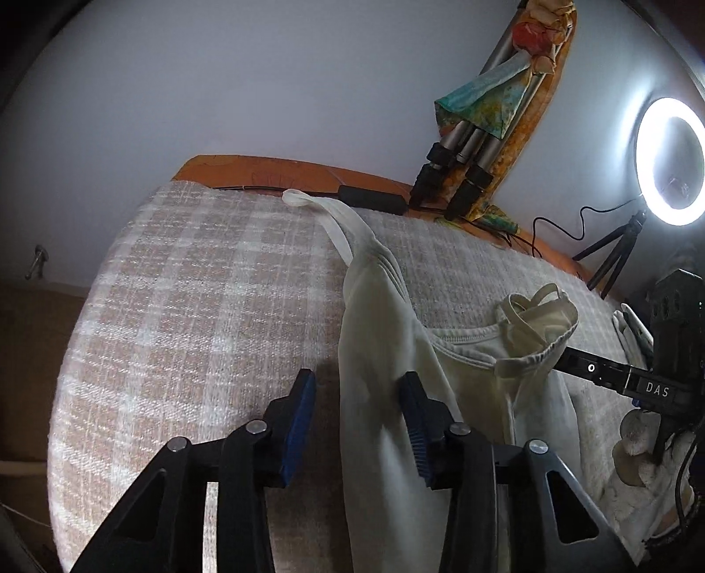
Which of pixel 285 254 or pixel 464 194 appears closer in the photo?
pixel 285 254

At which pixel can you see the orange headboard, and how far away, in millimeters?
(264, 169), 248 millimeters

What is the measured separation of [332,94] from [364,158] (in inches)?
3.44

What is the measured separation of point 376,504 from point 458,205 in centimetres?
29.1

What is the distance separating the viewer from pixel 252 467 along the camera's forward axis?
0.197 feet

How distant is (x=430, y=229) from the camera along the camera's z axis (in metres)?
0.26

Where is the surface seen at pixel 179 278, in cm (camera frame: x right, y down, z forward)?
(-11.2, -1.7, 14.6)

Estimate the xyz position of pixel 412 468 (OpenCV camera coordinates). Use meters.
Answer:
(0.027, 0.079, 0.112)

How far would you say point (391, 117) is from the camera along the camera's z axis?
24.3 centimetres

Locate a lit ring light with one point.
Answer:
[669,162]

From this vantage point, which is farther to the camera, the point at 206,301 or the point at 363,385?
the point at 206,301

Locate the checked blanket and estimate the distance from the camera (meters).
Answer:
(198, 308), 0.140 meters

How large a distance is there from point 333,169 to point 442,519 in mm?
332

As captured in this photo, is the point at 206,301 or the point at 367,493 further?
the point at 206,301

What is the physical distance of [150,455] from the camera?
0.09 m

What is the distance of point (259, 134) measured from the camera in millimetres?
244

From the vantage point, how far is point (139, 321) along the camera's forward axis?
121mm

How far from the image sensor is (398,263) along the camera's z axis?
8.31 inches

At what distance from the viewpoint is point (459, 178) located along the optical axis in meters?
0.26

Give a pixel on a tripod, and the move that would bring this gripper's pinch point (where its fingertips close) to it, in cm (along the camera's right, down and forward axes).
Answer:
[481, 177], offset (13.5, -17.1, 11.5)
